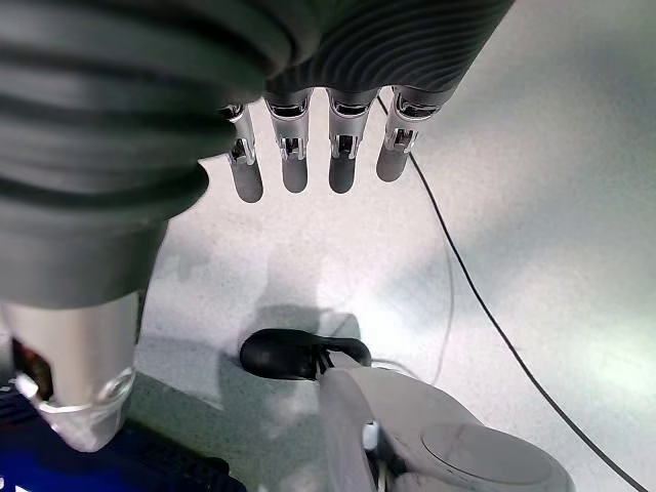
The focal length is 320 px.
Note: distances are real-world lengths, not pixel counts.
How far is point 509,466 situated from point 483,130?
1.774ft

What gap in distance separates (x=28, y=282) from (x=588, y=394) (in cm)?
68.1

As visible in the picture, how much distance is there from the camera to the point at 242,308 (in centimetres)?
51.8

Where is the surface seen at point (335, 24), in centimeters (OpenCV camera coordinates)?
(0.4, -4.4, 6.0)

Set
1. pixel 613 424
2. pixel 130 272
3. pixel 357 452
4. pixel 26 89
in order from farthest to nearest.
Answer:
1. pixel 613 424
2. pixel 357 452
3. pixel 130 272
4. pixel 26 89

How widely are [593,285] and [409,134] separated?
568 millimetres

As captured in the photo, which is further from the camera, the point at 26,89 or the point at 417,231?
the point at 417,231

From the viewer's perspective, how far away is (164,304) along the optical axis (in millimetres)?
515

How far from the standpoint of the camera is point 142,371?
501 mm

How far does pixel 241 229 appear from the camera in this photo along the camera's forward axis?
0.530m

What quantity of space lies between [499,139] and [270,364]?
1.721 feet

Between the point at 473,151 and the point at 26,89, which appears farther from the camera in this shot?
the point at 473,151

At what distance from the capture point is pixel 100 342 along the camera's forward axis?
6.6cm

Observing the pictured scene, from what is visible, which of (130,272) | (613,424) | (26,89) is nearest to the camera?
(26,89)

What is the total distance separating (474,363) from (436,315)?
0.091m

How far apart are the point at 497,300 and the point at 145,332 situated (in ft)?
1.831

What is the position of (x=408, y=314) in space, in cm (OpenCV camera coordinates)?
(15.4, 8.5, 52.0)

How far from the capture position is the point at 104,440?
0.100 meters

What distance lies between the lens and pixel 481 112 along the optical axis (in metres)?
0.556

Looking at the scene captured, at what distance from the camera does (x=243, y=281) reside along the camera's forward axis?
1.714 feet

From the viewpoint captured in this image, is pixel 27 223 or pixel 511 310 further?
pixel 511 310

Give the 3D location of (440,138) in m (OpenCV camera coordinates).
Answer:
(0.216, -0.206, 0.549)

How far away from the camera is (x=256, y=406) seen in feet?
1.626
